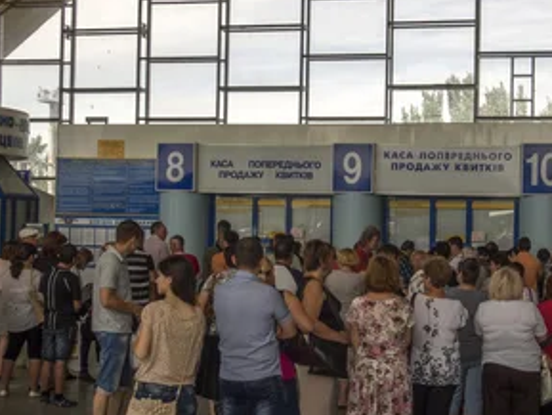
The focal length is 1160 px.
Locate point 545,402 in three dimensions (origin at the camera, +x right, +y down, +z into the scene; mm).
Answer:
(1812, 1310, 7725)

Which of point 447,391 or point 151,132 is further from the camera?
point 151,132

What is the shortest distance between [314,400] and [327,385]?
13cm

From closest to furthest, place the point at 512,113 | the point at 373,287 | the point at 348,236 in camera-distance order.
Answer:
the point at 373,287 < the point at 348,236 < the point at 512,113

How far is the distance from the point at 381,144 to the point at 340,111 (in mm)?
5942

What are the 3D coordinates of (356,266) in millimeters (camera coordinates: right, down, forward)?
(580, 427, 8325)

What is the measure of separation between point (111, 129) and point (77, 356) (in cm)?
667

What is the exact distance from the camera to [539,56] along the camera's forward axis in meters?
23.5

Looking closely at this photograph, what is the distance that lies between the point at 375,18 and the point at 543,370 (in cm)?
1730

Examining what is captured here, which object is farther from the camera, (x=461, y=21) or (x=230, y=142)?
(x=461, y=21)

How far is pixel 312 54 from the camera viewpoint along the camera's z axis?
2444 centimetres

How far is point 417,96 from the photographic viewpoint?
24003 mm

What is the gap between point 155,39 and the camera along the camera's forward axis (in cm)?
2535

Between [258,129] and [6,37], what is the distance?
9958 mm

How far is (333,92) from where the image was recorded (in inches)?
957

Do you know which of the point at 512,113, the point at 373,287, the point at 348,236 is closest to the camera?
the point at 373,287

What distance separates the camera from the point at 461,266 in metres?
8.24

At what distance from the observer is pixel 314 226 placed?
19.1 metres

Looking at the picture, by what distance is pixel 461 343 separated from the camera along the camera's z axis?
8585 millimetres

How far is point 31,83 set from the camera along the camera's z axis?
26.2 metres

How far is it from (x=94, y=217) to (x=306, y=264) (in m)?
13.4

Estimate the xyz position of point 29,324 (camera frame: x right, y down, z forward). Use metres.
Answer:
(-2.29, 1.08, 10.85)

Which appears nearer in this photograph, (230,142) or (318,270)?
(318,270)
